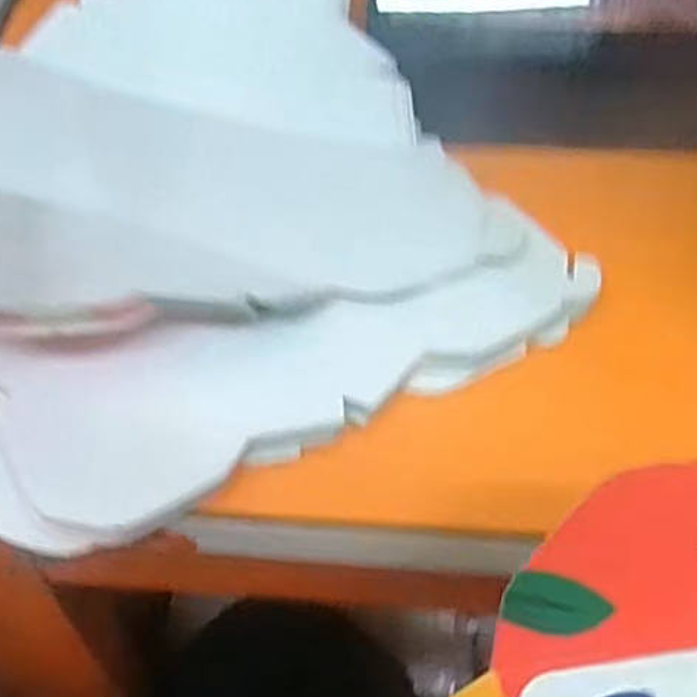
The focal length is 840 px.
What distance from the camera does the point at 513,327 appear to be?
0.357 m

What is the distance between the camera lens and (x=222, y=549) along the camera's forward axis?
326mm

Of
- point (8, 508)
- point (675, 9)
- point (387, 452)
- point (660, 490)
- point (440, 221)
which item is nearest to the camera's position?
point (660, 490)

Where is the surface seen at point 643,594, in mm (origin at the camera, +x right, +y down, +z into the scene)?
(76, 64, 222)

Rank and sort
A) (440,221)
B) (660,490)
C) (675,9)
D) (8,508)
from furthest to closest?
(675,9) → (440,221) → (8,508) → (660,490)

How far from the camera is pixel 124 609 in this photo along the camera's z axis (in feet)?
1.779

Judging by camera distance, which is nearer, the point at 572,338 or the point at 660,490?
the point at 660,490

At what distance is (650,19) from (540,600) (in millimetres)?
363

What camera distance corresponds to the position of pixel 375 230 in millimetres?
385

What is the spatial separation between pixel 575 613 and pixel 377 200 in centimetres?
22.7

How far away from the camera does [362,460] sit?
0.341 metres

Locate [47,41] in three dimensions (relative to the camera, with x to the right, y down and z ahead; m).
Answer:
(-0.157, -0.158, 0.442)

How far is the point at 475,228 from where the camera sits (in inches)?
15.30

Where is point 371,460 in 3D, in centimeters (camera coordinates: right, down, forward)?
(0.9, 4.6, 34.2)

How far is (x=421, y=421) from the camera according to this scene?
0.348m

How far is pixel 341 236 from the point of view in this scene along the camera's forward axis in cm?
38.0

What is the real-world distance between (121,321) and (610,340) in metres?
0.199

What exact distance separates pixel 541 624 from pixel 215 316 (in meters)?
0.174

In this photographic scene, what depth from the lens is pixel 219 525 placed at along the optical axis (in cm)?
32.1

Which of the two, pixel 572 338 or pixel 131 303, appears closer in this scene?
pixel 131 303

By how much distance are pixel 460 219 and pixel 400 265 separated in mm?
39

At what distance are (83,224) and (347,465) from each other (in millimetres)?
153

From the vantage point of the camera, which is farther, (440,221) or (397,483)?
(440,221)
